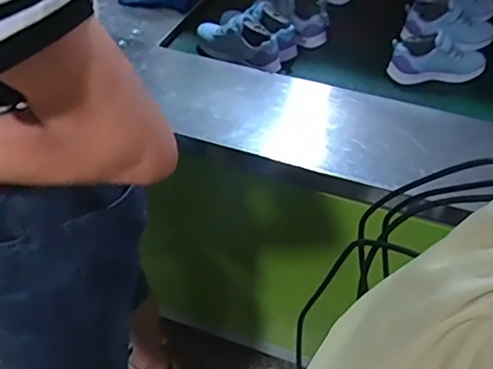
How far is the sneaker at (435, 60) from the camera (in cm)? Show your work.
Opposite edges: (388, 63), (486, 59)
Actual size parallel to the image plane ~ 19.4 cm
Size in pixels = sqrt((486 - 388)**2 + (63 - 59)**2) = 98 px
Focal length ~ 570 px
Distance = focal length * actual size / size in pixels = 570 * 19.4 / 98 = 112.8 cm
